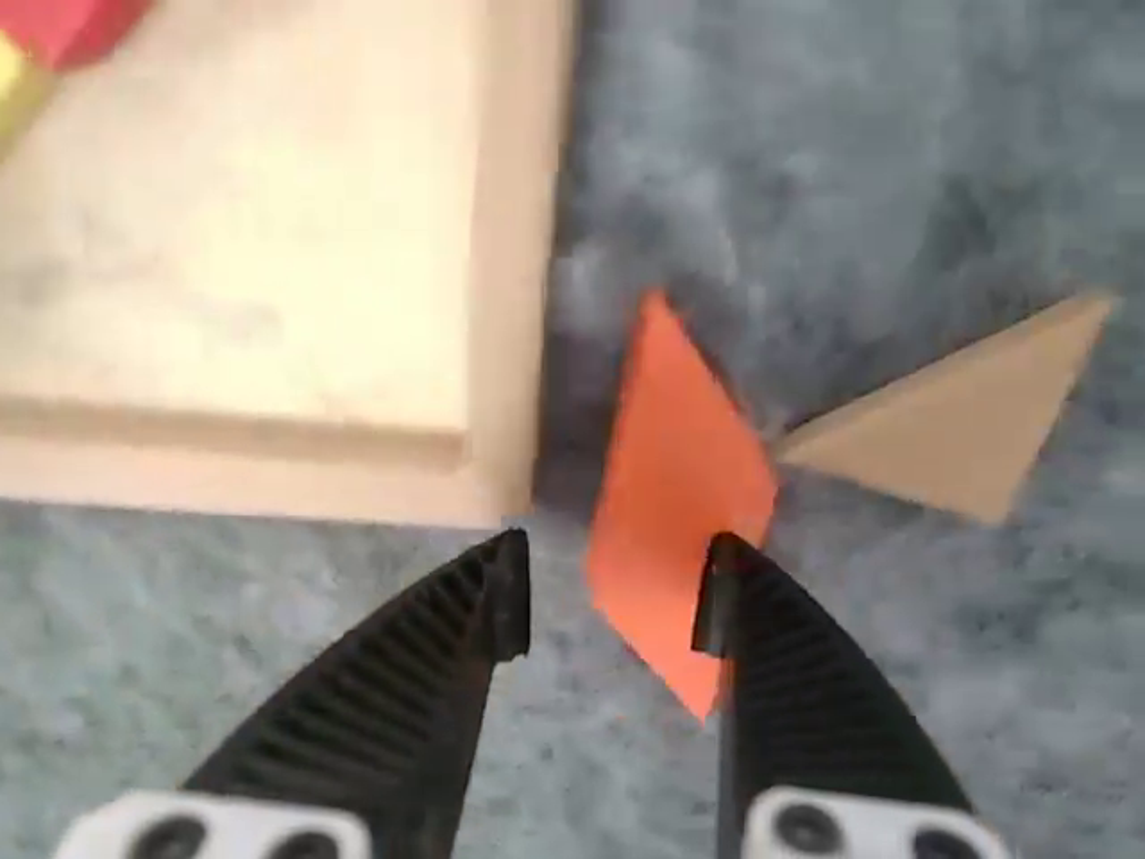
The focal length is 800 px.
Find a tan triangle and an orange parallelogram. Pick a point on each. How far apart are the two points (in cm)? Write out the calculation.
Tan triangle: at (958, 430), depth: about 11.3 cm
Orange parallelogram: at (678, 484), depth: about 12.0 cm
Offset in the image plane: about 3.9 cm
Depth offset = 12.0 - 11.3 = 0.7 cm
Straight-line distance = sqrt(offset in the image plane^2 + depth offset^2) = sqrt(3.9^2 + 0.7^2) = 4.0 cm
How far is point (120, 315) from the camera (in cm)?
11.3
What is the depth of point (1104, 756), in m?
0.150
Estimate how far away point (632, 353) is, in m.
0.114
